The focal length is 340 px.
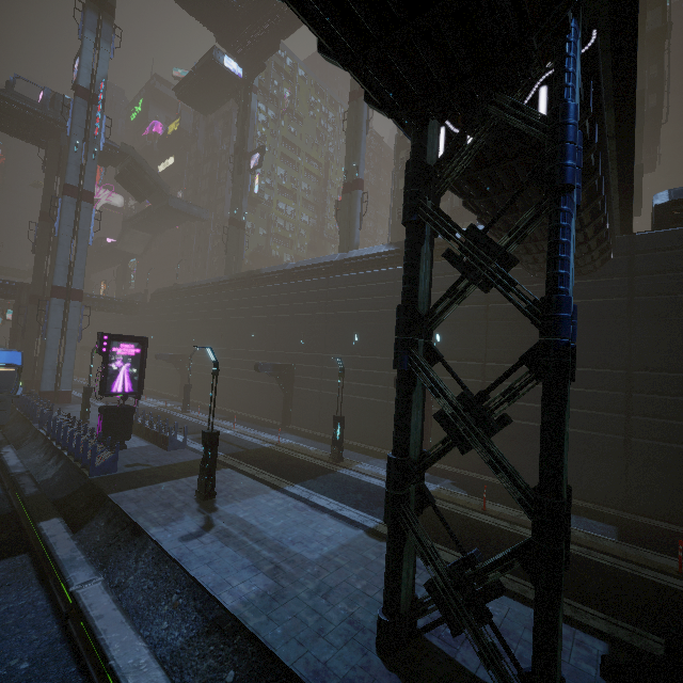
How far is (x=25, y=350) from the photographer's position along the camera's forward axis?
35.7m

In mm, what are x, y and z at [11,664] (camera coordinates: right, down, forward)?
(-6687, 6536, 6914)

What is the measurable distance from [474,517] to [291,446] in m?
11.5

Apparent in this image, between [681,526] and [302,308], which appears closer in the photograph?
[681,526]

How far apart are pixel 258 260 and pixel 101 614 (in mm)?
57857

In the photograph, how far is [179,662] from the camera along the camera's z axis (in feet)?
22.9

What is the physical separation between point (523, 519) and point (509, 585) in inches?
194

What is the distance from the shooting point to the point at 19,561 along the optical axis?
1010 centimetres

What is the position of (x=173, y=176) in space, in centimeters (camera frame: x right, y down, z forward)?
(-3553, -3485, 7219)

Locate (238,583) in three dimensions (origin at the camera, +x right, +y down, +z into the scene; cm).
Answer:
(-247, 581, 820)

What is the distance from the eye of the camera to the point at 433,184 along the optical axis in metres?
7.43

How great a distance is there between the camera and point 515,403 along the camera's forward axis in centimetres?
1730

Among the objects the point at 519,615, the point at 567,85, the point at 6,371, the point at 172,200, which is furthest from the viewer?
the point at 172,200

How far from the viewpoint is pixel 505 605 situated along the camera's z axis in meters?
8.08

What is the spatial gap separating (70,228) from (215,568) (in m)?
33.5

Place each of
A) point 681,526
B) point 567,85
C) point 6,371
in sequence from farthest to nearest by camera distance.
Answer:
point 6,371 > point 681,526 > point 567,85

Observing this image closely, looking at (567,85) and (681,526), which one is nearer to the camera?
(567,85)

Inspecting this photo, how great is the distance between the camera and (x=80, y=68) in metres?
30.3

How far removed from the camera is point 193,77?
45219mm

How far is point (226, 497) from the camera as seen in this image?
13.0 m

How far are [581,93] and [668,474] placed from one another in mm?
15130

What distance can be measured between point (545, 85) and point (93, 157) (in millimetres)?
38076

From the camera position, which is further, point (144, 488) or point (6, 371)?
point (6, 371)
